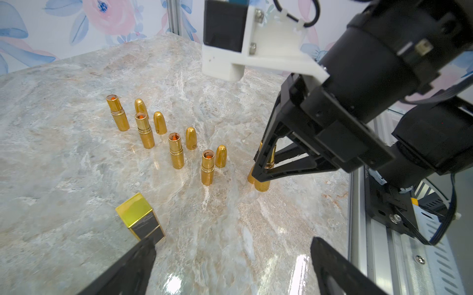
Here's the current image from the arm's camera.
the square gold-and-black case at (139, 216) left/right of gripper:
left
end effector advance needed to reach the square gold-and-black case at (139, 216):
4.0 cm
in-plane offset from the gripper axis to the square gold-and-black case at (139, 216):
8.0 cm left and 2.4 cm down
